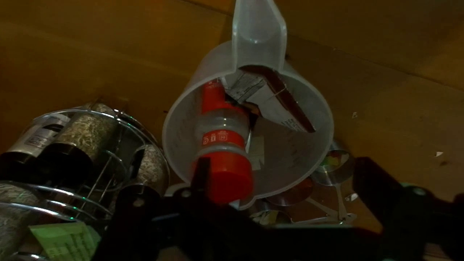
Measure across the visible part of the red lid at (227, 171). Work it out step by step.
Actual span ≈ 4.2 cm
Edges: (225, 151), (232, 201)
Apparent span = √((232 − 225)² + (201 − 151)²) = 50 px
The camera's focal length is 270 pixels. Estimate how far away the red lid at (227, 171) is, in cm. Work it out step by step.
Depth = focal length × actual span / apparent span = 270 × 4.2 / 50 = 22.7 cm
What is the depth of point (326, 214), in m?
0.427
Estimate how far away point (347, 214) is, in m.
0.410
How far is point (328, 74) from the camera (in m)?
0.312
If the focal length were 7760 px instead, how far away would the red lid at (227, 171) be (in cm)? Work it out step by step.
Depth = focal length × actual span / apparent span = 7760 × 4.2 / 50 = 651.8 cm
